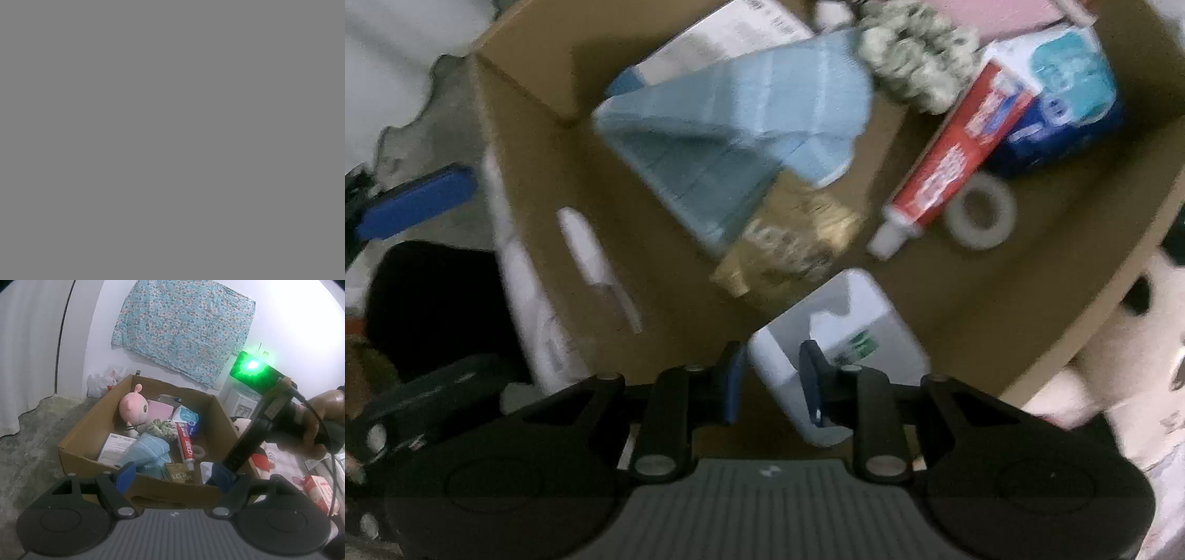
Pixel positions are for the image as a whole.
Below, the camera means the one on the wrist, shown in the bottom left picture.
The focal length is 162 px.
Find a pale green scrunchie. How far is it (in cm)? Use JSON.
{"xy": [163, 429], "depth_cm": 37.7}
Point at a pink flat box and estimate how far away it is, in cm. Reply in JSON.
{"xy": [160, 410], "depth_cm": 49.1}
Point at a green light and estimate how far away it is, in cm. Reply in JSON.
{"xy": [253, 365], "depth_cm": 14.9}
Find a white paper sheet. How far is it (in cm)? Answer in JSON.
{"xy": [114, 447], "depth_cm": 33.0}
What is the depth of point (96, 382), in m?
1.26
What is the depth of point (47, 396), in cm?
105.0
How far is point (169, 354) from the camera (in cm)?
159.2
